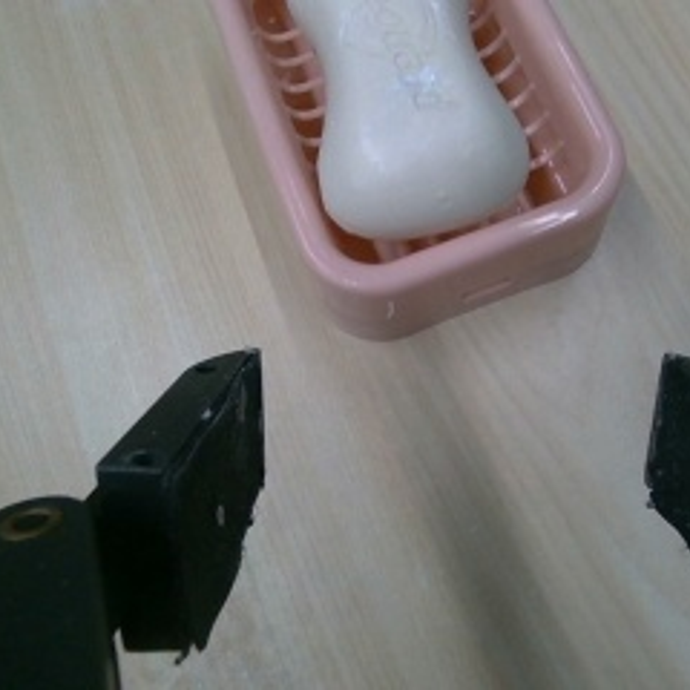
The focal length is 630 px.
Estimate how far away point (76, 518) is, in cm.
6.5
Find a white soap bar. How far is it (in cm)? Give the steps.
Location: (424, 148)
Edges: (327, 123), (499, 93)
Span in pixels = sqrt((499 - 327)^2 + (123 - 93)^2) = 175 px
Physical span ≈ 4.1 cm
Distance from the camera = focal length * physical span / span in pixels = 630 * 4.1 / 175 = 14.8 cm
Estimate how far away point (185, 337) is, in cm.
18.0
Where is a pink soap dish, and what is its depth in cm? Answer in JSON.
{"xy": [398, 286], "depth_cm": 15.0}
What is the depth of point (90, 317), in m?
0.183
